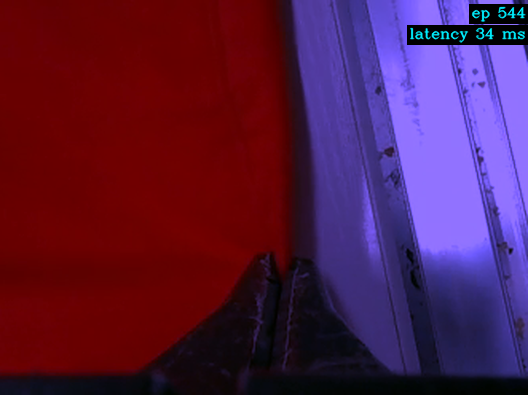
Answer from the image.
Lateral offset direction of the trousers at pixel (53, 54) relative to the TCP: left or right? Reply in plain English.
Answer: For the trousers at pixel (53, 54), it's left.
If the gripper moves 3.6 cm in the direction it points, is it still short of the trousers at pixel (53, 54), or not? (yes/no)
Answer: Yes
